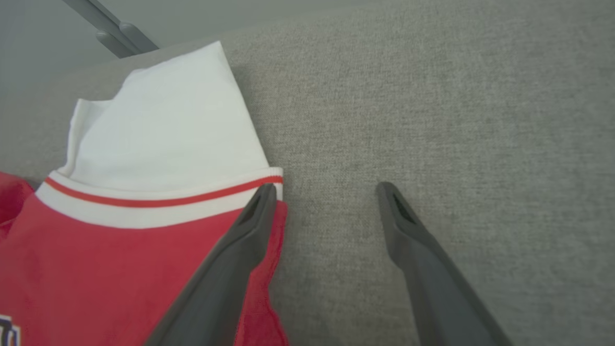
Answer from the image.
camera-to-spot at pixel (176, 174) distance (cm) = 13
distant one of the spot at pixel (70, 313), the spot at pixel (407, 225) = spot at pixel (70, 313)
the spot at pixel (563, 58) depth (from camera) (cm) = 10
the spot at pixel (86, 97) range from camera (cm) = 20
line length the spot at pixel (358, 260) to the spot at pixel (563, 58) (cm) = 12
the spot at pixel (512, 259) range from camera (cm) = 8
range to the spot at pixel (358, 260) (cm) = 9
